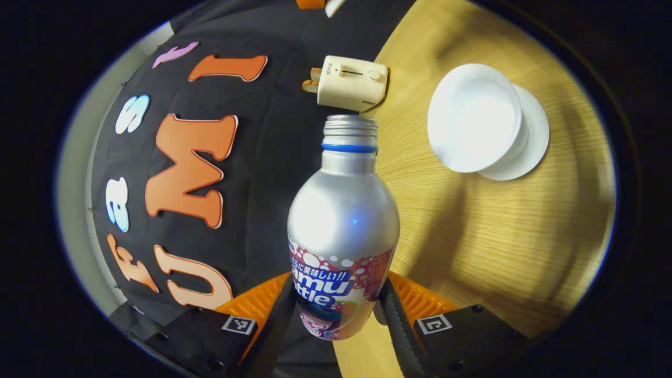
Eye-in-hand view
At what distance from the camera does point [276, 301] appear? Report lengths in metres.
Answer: 0.089
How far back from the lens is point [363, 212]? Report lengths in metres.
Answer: 0.082
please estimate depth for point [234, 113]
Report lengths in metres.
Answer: 0.463
